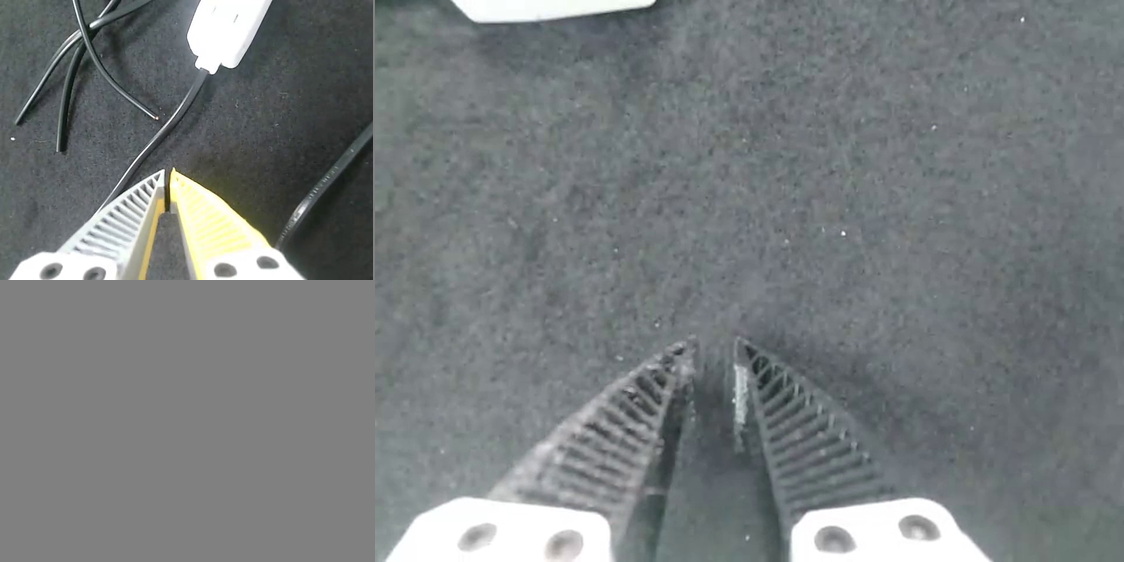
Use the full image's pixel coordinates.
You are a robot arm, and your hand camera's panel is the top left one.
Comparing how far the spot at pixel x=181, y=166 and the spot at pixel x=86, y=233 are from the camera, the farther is the spot at pixel x=181, y=166.
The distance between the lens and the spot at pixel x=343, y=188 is 12.5 centimeters.
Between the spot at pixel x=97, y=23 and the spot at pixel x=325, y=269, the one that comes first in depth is the spot at pixel x=325, y=269.
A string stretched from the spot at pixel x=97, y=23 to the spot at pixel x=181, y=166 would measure 9.1 centimeters.
